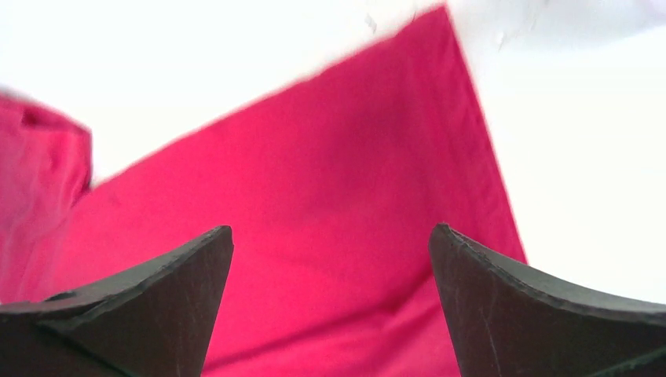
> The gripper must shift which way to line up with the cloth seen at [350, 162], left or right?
Going by the photo, right.
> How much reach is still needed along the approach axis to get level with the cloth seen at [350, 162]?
9.7cm or so.
